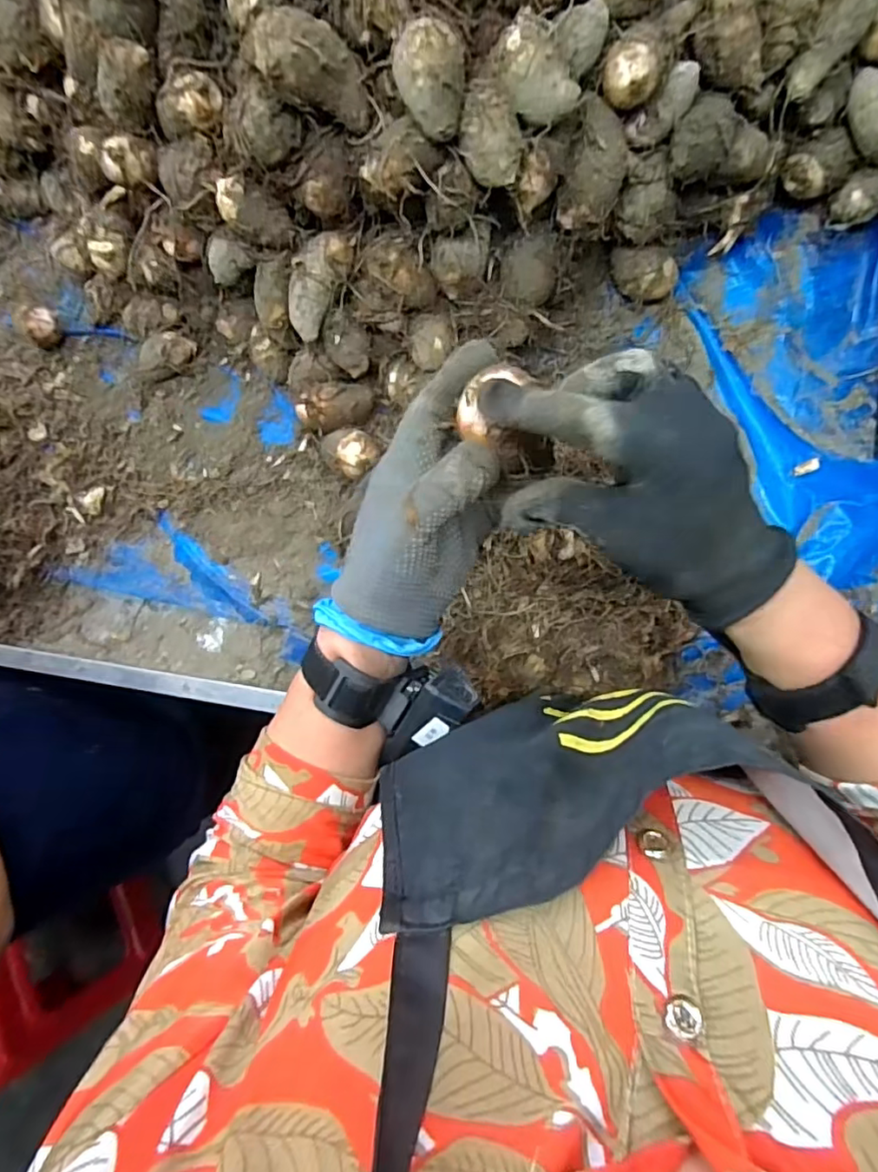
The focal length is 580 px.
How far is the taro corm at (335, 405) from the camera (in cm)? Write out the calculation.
Endpoints: (296, 414), (375, 397)
Physical size ≈ 7.1 cm
Size in the image = √((375 - 296)² + (414 - 397)²) = 81 px
Distance from the camera = focal length × physical size / size in the image = 580 × 7.1 / 81 = 50.8 cm
